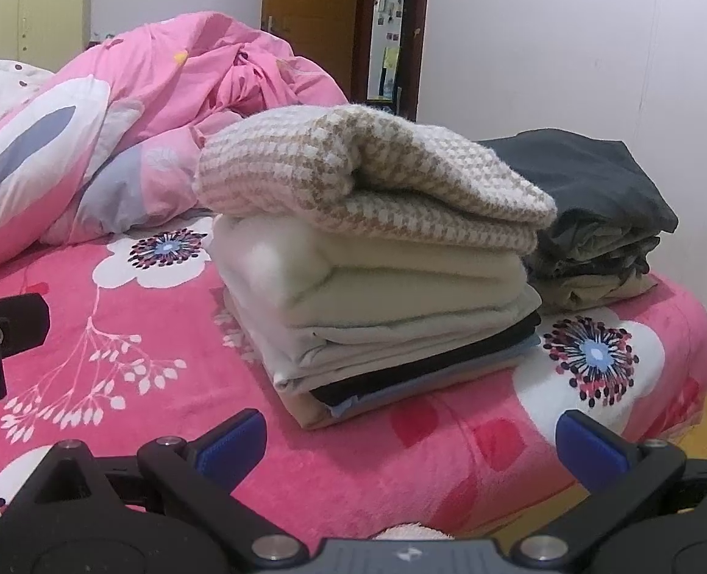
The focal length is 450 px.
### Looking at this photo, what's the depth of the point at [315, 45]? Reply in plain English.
From where the picture was taken, the point at [315, 45] is about 2.332 metres away.

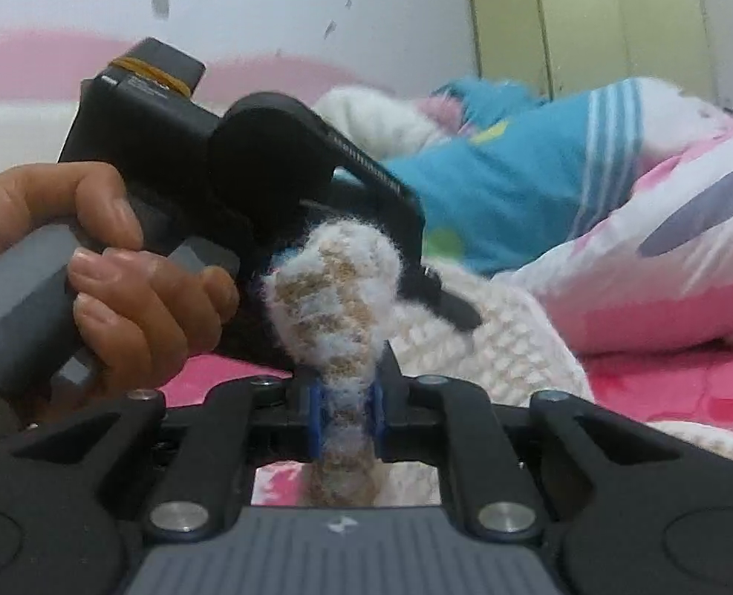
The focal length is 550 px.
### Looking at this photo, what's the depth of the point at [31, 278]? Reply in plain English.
From where the picture was taken, the point at [31, 278] is about 0.139 metres away.

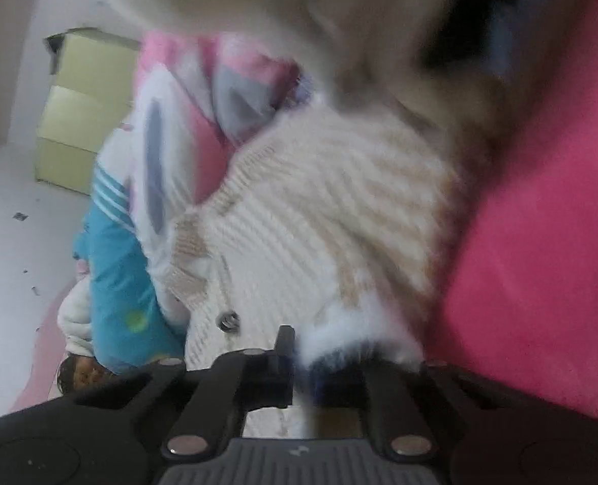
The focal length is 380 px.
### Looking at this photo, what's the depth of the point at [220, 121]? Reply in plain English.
From where the picture was taken, the point at [220, 121] is about 0.592 metres away.

